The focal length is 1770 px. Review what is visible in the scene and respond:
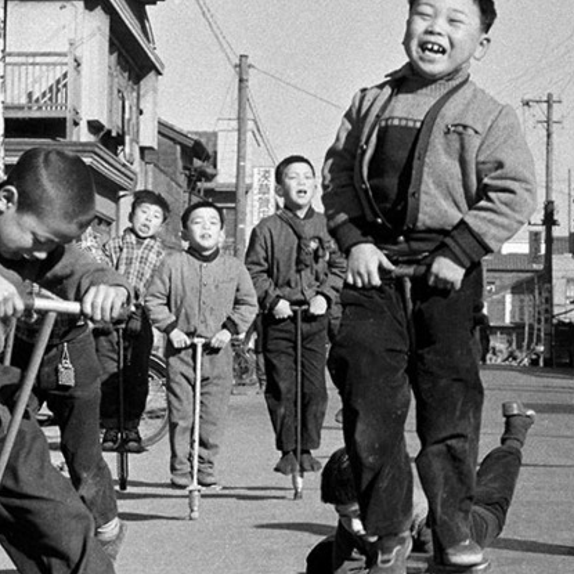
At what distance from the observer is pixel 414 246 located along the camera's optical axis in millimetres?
5181

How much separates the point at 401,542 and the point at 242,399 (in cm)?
1926

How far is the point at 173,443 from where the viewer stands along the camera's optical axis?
10.3m

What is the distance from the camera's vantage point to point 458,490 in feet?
16.7

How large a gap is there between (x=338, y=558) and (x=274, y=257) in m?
3.99

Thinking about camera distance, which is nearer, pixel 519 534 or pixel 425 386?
pixel 425 386

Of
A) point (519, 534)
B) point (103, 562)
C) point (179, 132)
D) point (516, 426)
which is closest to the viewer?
point (103, 562)

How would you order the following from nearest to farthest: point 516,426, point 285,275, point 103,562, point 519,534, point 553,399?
point 103,562 < point 516,426 < point 519,534 < point 285,275 < point 553,399

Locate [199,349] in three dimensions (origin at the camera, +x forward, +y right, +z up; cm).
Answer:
(1008, -50, -35)

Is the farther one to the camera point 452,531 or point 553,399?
point 553,399

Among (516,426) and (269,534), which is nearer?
(516,426)

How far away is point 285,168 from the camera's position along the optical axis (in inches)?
402

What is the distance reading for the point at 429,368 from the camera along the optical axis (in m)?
5.15

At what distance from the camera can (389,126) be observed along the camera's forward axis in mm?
5221

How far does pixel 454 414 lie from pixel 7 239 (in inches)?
57.4

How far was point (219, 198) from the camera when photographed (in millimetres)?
74321

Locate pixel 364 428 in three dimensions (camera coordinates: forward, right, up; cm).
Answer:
(516, 23, -41)

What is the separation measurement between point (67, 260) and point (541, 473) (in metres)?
7.52

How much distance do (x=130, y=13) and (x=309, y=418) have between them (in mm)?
30342

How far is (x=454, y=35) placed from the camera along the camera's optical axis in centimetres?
525

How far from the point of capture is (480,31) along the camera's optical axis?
210 inches

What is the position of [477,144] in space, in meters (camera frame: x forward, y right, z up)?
(5.15, 0.56, 0.41)

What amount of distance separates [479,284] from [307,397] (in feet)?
16.6
